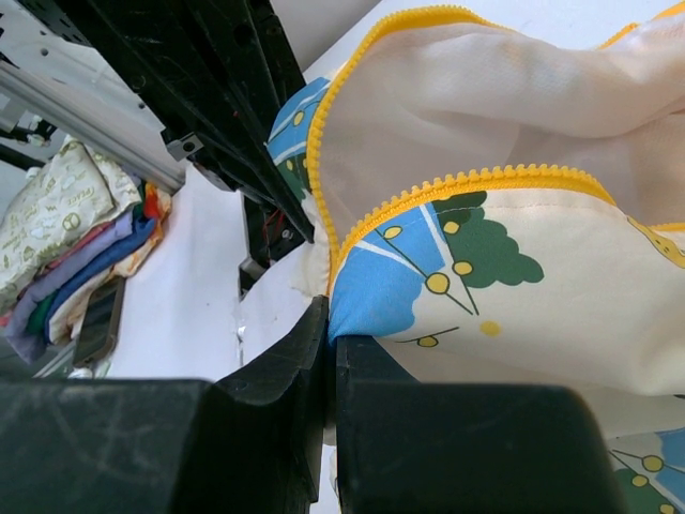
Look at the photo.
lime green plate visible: no
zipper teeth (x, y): 451,186
